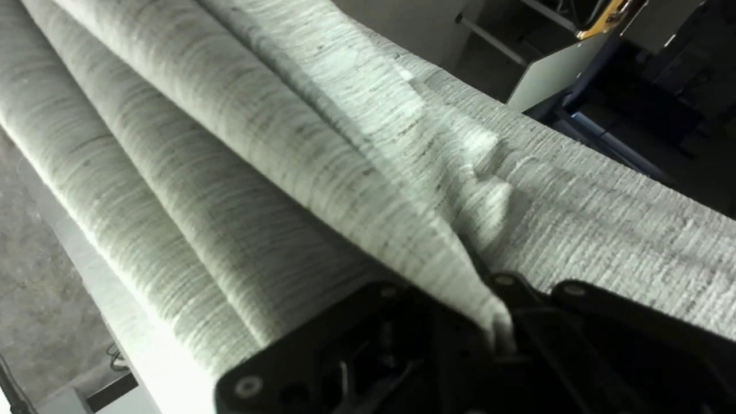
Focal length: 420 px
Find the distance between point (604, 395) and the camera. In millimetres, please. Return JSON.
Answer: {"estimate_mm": 75}
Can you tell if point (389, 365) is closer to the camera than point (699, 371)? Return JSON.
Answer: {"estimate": false}
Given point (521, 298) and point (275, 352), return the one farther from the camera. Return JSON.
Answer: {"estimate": "point (521, 298)"}
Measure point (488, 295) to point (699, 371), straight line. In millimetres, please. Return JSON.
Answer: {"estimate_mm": 47}
